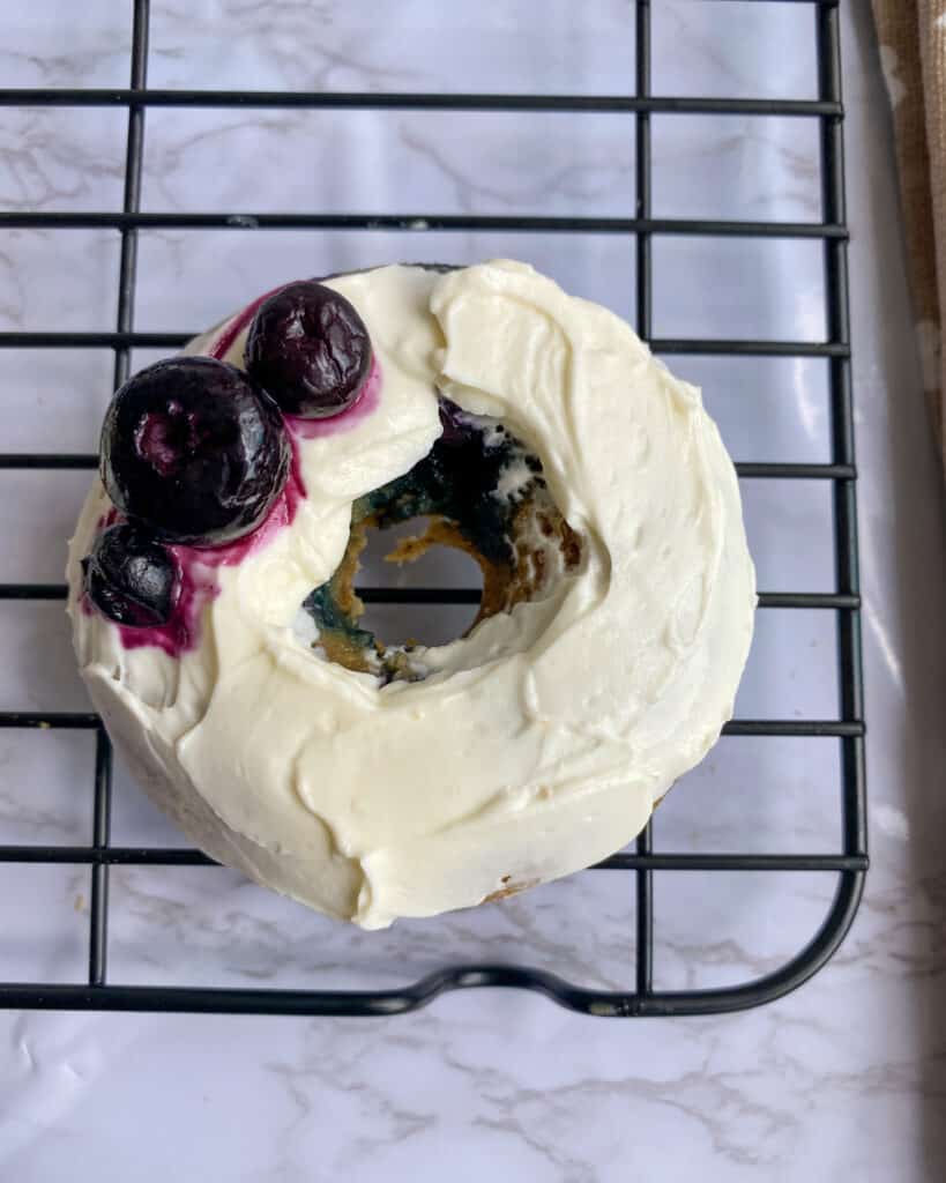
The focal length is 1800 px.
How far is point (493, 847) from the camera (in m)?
0.209
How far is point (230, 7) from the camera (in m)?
0.270
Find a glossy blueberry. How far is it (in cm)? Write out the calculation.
Pixel: (195, 452)
Edge pixels: (125, 386), (263, 515)
Size in the image = sqrt((263 - 125)**2 + (515 - 386)**2) = 189 px
Actual size ~ 2.0 cm
Depth = focal length * actual size / size in the image = 1800 * 2.0 / 189 = 19.0 cm
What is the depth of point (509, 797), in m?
0.207
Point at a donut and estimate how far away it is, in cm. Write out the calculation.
Pixel: (355, 700)
Edge pixels: (76, 644), (743, 530)
Size in the image = sqrt((743 - 76)**2 + (644 - 530)**2) = 677 px
Actual size ~ 7.9 cm
Depth = focal length * actual size / size in the image = 1800 * 7.9 / 677 = 21.0 cm
